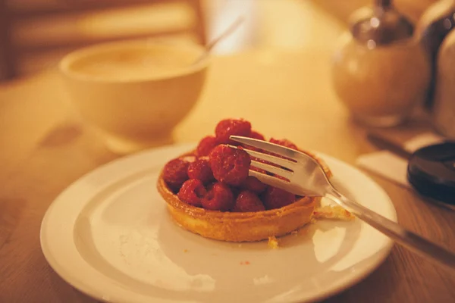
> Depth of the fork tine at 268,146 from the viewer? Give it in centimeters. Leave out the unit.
43.1
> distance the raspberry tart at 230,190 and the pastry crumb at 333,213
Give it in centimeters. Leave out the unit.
6.4
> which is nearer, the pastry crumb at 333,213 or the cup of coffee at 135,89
pastry crumb
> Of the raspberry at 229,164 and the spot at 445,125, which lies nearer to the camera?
raspberry at 229,164
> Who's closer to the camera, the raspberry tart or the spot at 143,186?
raspberry tart
